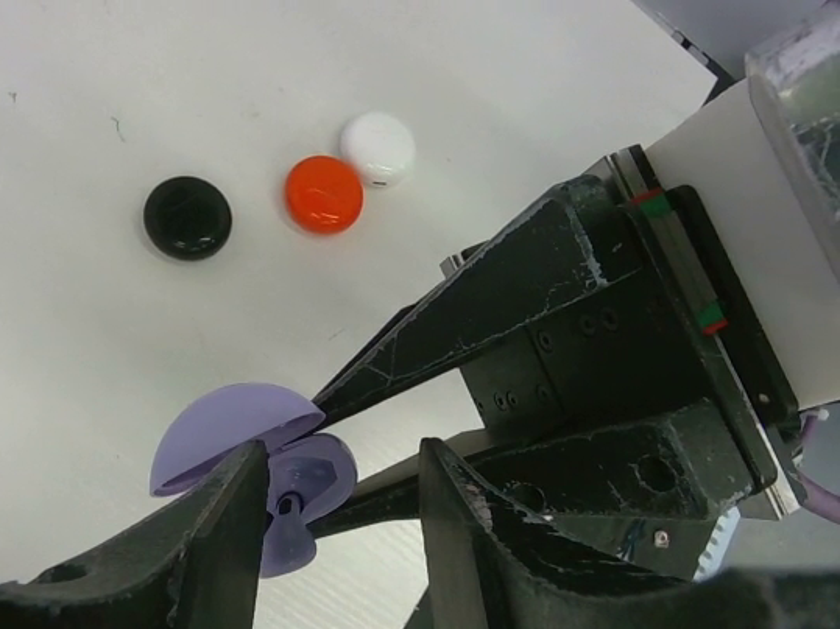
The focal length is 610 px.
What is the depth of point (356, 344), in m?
0.369
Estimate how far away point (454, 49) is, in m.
0.431
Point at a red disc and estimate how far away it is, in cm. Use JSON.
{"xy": [321, 182], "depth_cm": 36.3}
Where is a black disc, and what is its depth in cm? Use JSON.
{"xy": [187, 214], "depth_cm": 34.0}
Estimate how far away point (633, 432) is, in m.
0.116
